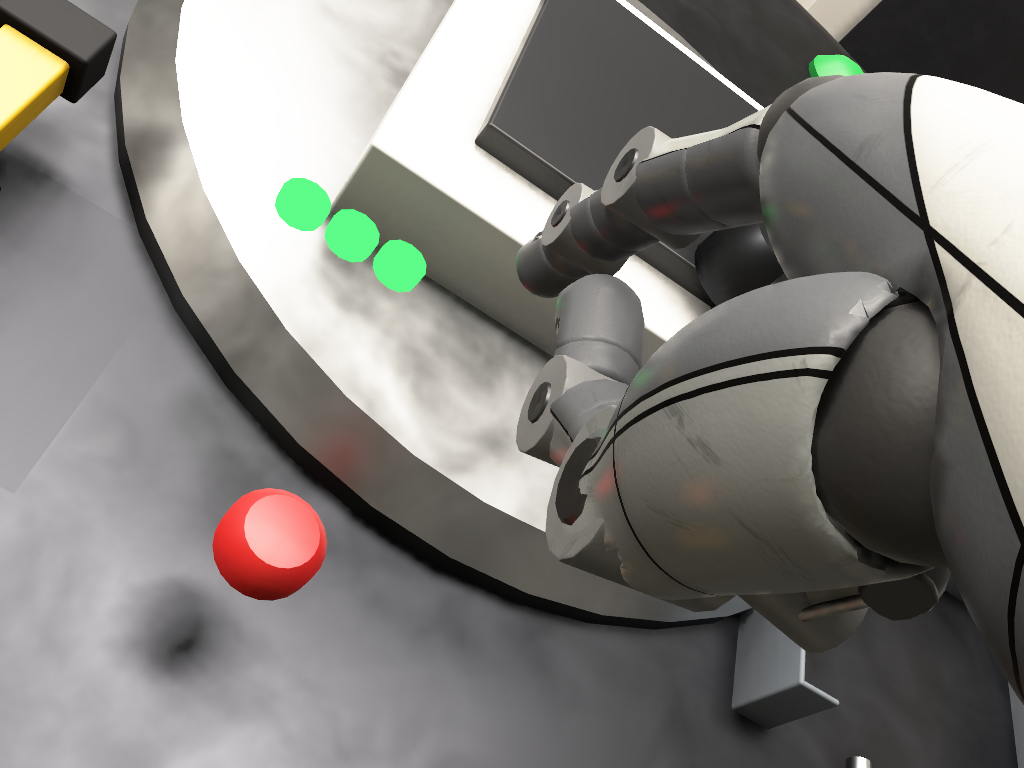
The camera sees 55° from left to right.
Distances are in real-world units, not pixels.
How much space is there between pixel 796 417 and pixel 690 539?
0.074ft

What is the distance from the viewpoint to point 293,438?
0.41 meters

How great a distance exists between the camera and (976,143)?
9.2cm

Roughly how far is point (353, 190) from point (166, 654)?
214 mm

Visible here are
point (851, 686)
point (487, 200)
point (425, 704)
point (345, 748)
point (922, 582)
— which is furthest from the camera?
point (851, 686)

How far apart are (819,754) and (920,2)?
5.171 ft

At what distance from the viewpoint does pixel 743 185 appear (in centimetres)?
14.5

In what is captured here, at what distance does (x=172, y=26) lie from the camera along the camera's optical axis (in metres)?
0.47

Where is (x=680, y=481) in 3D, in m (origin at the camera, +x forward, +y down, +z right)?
(0.099, 0.010, 0.017)

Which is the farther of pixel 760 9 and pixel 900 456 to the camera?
pixel 760 9

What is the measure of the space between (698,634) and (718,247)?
0.20 meters

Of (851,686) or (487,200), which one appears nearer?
(487,200)

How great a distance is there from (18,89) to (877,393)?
38.3 centimetres

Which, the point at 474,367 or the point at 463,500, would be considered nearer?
the point at 463,500

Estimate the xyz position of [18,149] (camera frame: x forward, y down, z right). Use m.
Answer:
(0.424, -0.102, -0.214)

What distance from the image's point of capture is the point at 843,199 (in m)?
0.10

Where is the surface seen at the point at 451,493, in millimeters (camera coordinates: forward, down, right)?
(420, 47, -26)

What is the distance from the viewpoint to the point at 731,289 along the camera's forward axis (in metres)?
0.47

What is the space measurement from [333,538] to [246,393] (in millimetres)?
72

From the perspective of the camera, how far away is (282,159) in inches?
18.12

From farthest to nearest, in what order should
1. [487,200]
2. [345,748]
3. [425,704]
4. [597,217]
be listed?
[487,200]
[425,704]
[345,748]
[597,217]

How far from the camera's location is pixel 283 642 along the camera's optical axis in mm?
378

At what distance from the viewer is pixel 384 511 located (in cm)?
41.7
